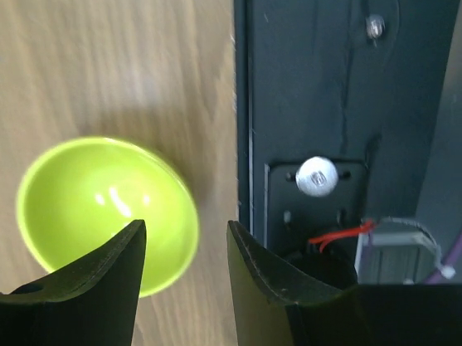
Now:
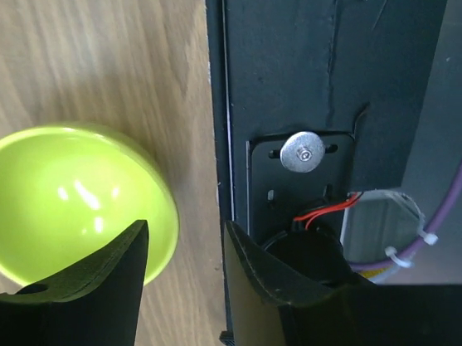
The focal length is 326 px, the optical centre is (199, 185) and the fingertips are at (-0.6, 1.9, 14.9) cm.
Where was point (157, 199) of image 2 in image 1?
[181, 211]
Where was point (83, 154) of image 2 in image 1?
[120, 165]
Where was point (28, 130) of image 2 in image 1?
[75, 141]
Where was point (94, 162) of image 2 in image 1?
[129, 173]
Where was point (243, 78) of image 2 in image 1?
[264, 109]
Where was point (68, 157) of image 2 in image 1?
[107, 168]
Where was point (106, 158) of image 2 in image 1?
[139, 170]
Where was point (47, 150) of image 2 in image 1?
[89, 159]
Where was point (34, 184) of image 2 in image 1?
[76, 190]
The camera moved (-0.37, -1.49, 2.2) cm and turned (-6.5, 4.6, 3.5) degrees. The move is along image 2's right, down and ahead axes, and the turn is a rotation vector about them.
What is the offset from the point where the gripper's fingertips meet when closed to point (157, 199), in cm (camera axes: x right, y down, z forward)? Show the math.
In image 1: (181, 211)
Lens distortion: small
With the camera's turn undone = (181, 211) rotated by (6.5, -4.6, -3.5) degrees = (155, 176)
Shift in y = 176 − 199 = -23 px
Pixels from centre = 176 − 185 = -9 px
Depth = (focal length × move down − pixels from centre × move ahead) ÷ shift = (326 × (-1.49) − (-9) × 2.2) ÷ (-23) = (-485.74 − (-19.8)) ÷ (-23) = -465.94 ÷ (-23) = 20.3 cm
Right of the camera = (x − centre x) × depth ÷ focal length = (157 − 199) × 20.3 ÷ 326 = -2.6 cm
Down from the camera = (y − centre y) × depth ÷ focal length = (199 − 185) × 20.3 ÷ 326 = 0.9 cm
From the fingertips = (right, down, depth) − fingertips = (-2.6, 0.9, 20.3) − (-0.6, 1.9, 14.9) = (-2.0, -1.0, 5.4) cm
Between the fingers? no
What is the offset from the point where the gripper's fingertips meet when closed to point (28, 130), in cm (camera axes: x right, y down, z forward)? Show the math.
In image 1: (75, 141)
Lens distortion: small
With the camera's turn undone = (75, 141) rotated by (6.5, -4.6, -3.5) degrees = (37, 109)
Shift in y = 109 − 130 = -21 px
Pixels from centre = 109 − 185 = -76 px
Depth = (focal length × move down − pixels from centre × move ahead) ÷ shift = (326 × (-1.49) − (-76) × 2.2) ÷ (-21) = (-485.74 − (-167.2)) ÷ (-21) = -318.54 ÷ (-21) = 15.2 cm
Right of the camera = (x − centre x) × depth ÷ focal length = (28 − 199) × 15.2 ÷ 326 = -8.0 cm
Down from the camera = (y − centre y) × depth ÷ focal length = (130 − 185) × 15.2 ÷ 326 = -2.6 cm
From the fingertips = (right, down, depth) − fingertips = (-8.0, -2.6, 15.2) − (-0.6, 1.9, 14.9) = (-7.4, -4.5, 0.3) cm
Between the fingers? no
